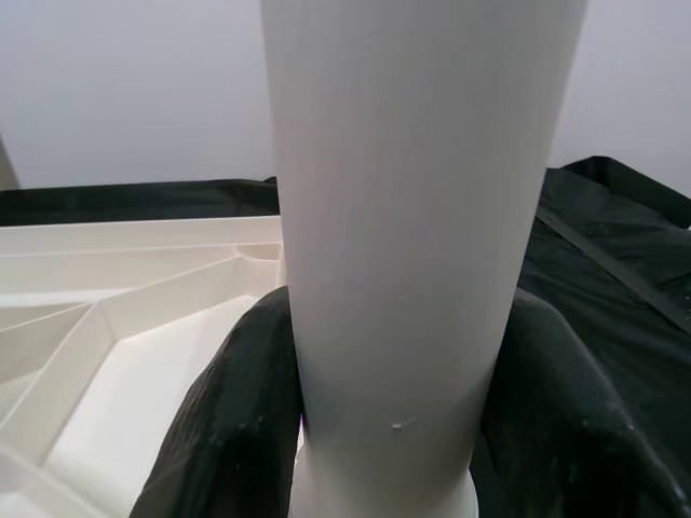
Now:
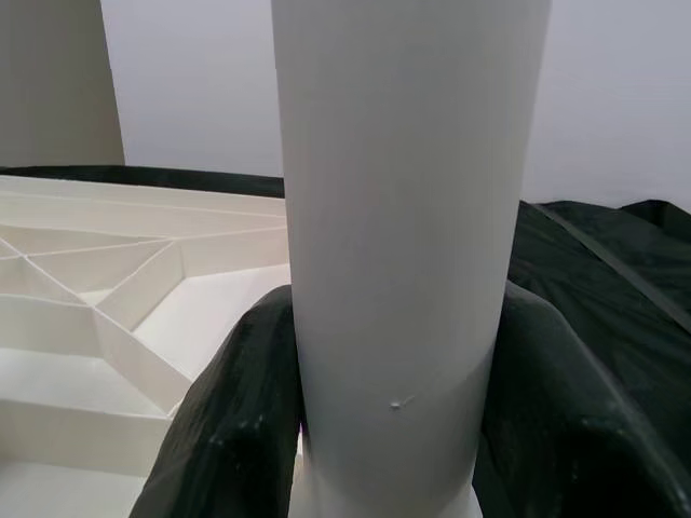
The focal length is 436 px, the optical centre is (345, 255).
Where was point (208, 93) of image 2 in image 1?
[110, 95]
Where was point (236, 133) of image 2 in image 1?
[152, 138]
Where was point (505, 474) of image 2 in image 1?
on the gripper
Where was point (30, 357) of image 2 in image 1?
out of view
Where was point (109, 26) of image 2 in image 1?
out of view
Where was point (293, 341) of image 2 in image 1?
on the gripper
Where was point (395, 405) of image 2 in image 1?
moved
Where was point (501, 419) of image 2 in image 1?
on the gripper
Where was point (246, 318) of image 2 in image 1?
on the gripper
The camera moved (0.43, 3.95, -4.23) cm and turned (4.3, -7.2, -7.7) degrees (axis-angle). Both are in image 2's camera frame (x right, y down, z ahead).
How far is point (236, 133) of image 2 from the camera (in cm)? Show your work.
Match in image 1: (152, 138)
Lens distortion: small
Without the rotation = (152, 138) rotated by (-4.3, 7.2, 7.7) degrees = (231, 157)
Parallax in y = 157 - 133 = 24 px
Pixels from centre = 157 - 255 = -98 px
Depth = (focal length * move down - pixels from centre * move ahead) / parallax = (436 * 3.95 - (-98) * (-4.23)) / 24 = (1722.2 - 414.54) / 24 = 1307.66 / 24 = 54.5 cm
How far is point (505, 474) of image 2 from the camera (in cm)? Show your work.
Match in image 1: it moves with the camera, so can't triangulate
Depth by eye ~ 6.6 cm
